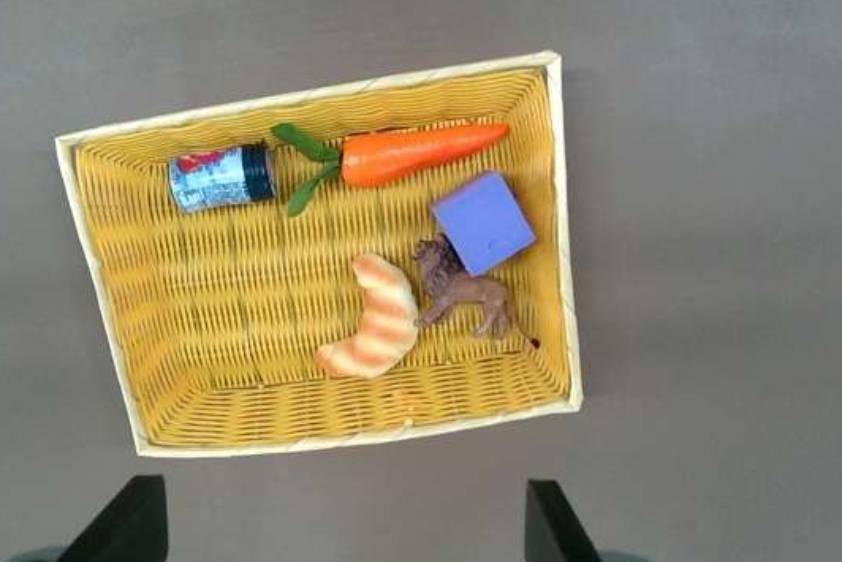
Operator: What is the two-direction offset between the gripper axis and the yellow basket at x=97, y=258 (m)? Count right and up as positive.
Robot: (-0.227, 0.030)
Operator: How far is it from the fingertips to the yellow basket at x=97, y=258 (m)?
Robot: 0.410
